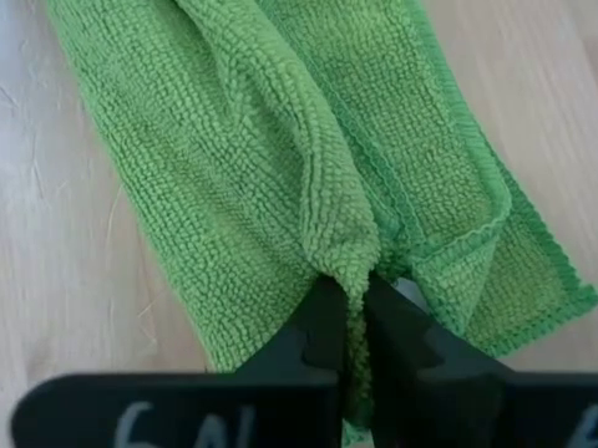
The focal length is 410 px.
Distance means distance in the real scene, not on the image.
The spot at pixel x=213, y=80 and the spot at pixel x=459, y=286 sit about 8.3 cm from each other.
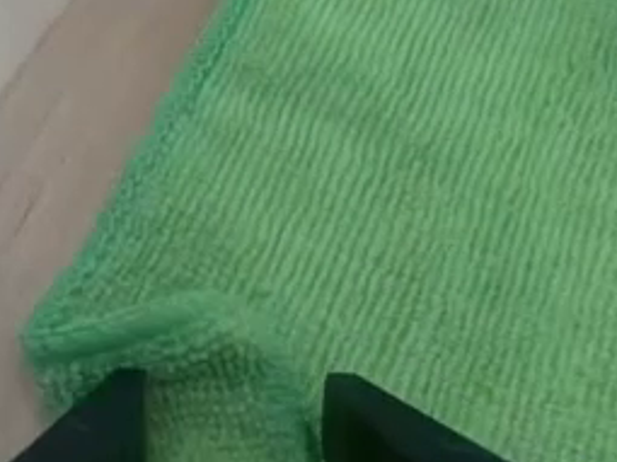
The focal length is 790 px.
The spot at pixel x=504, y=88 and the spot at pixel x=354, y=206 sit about 4.0 cm from each other.
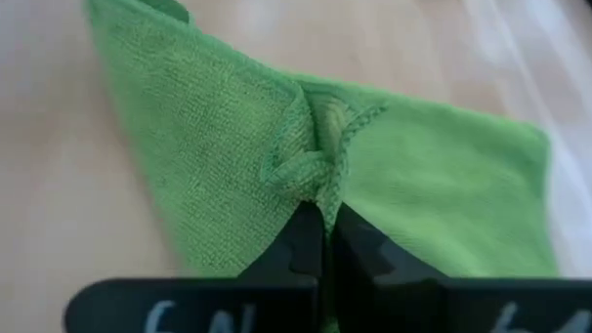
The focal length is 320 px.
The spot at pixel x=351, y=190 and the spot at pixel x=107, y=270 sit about 11.8 cm from each other.
